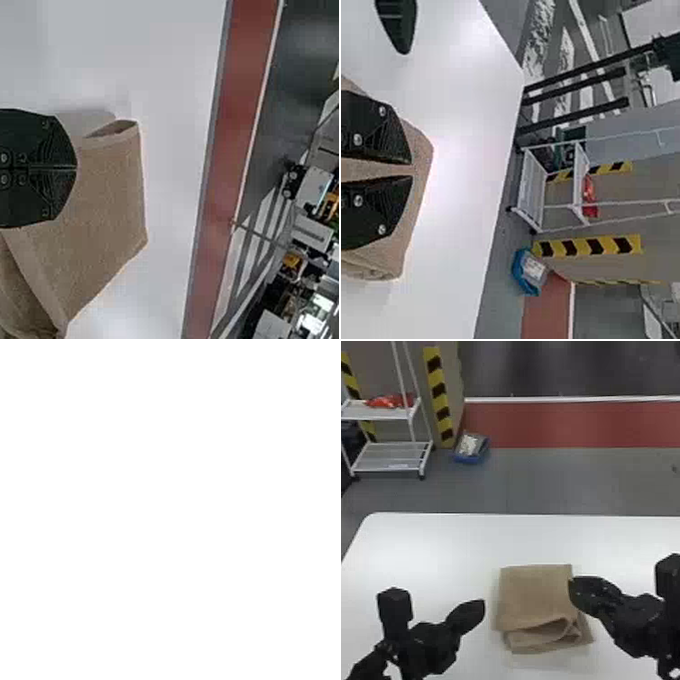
What's the camera depth reading for the spot at pixel (173, 295)?
A: 47.0 cm
B: 71.7 cm
B
What's the camera depth reading for the brown towel at (103, 185)?
A: 21.7 cm
B: 31.0 cm
B
What's the camera depth reading for the spot at pixel (274, 193)?
A: 520.1 cm
B: 809.9 cm
C: 334.0 cm
A
What's the camera depth reading for the spot at pixel (72, 224)?
A: 8.7 cm
B: 29.5 cm
C: 54.3 cm
D: 16.1 cm
B
What's the camera depth reading for the spot at pixel (314, 129)?
A: 357.9 cm
B: 207.9 cm
C: 616.0 cm
C
What's the camera depth reading for the spot at pixel (88, 185)?
A: 14.2 cm
B: 29.5 cm
B
what is distance of the spot at pixel (49, 229) to the camera
A: 27.7 cm
B: 15.4 cm
A
Camera distance of the spot at pixel (287, 119)?
A: 632.0 cm
B: 418.7 cm
B
